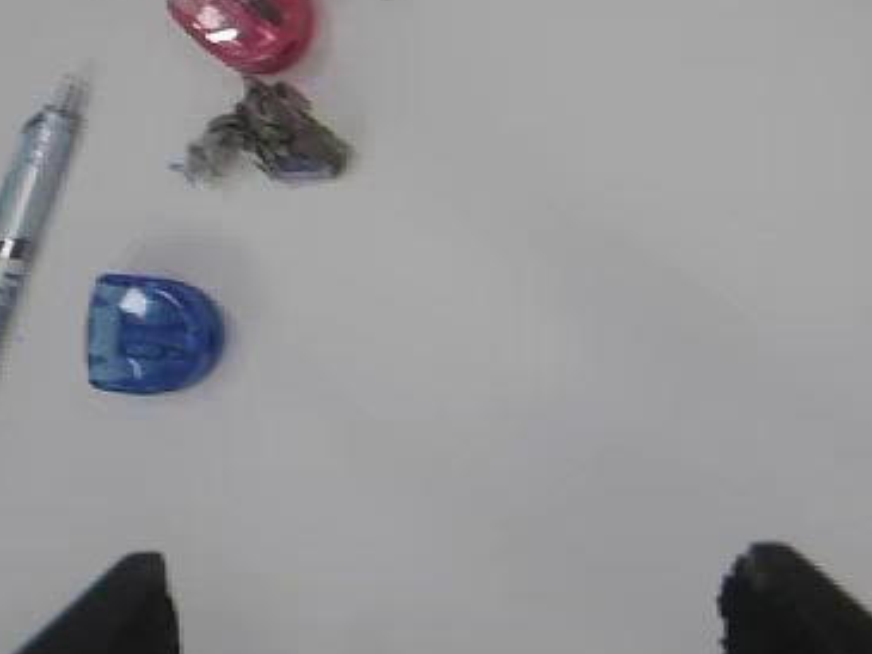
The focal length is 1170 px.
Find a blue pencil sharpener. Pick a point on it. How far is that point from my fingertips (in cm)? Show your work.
Where the fingertips would meet: pixel (444, 581), depth ≈ 12.1 cm
Blue pencil sharpener: pixel (151, 328), depth ≈ 36.0 cm
Forward = object depth - fingertip depth = 36.0 - 12.1 = 23.9 cm
Right of the fingertips ≈ -9.2 cm
Down from the fingertips ≈ -2.8 cm
Distance = √(forward² + right² + down²) = √(23.9² + (-9.2)² + (-2.8)²) = 25.8 cm
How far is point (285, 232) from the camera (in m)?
0.371
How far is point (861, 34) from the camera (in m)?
0.346
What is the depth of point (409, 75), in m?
0.365
